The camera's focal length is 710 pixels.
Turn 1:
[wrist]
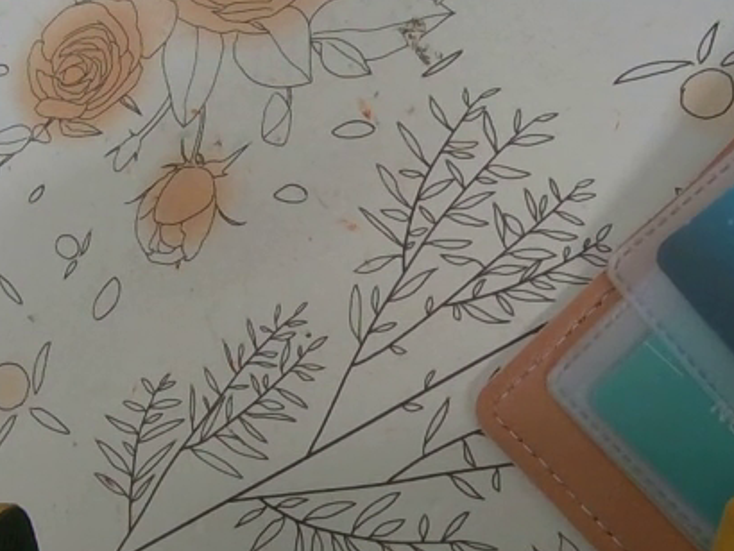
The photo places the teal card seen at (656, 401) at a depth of 102 mm.
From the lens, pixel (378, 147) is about 122 mm away.
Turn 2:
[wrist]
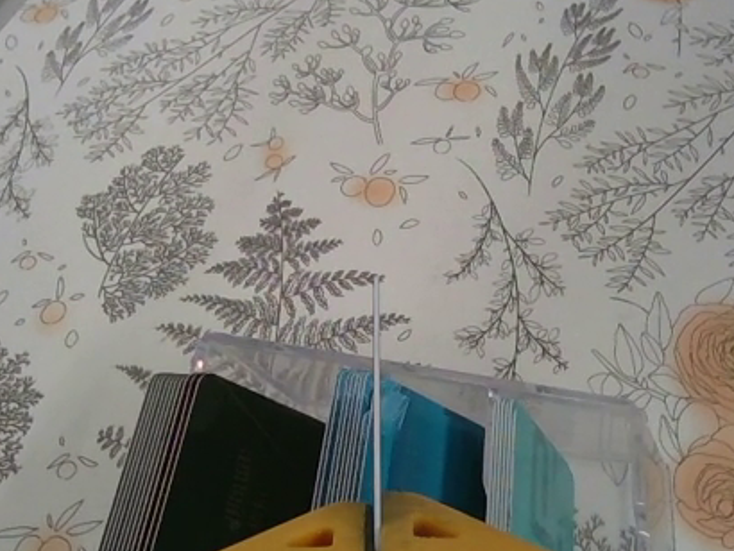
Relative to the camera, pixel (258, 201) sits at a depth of 259 mm.
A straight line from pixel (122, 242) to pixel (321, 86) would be 100 mm long.
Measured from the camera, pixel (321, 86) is 286 mm away.
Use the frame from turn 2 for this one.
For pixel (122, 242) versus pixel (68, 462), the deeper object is pixel (122, 242).
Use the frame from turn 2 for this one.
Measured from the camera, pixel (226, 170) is 268 mm away.
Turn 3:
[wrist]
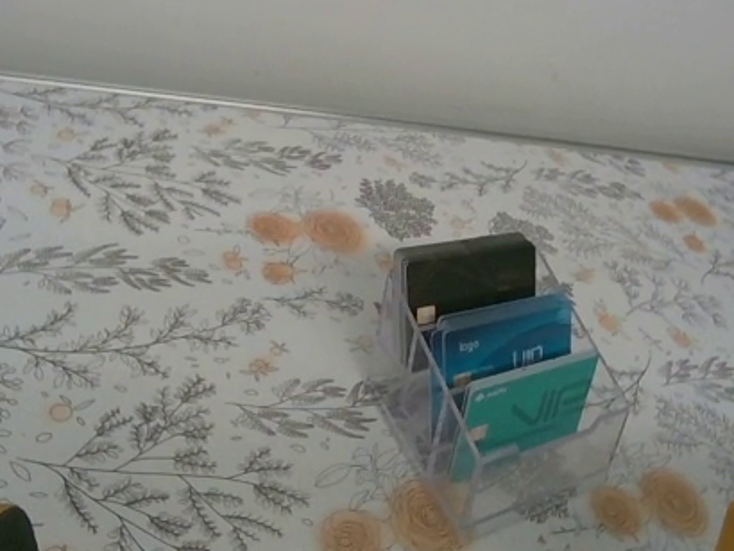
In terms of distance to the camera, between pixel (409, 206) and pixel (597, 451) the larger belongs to pixel (409, 206).
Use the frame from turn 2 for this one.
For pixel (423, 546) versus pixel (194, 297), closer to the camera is pixel (423, 546).
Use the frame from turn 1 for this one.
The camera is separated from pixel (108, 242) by 132 mm.
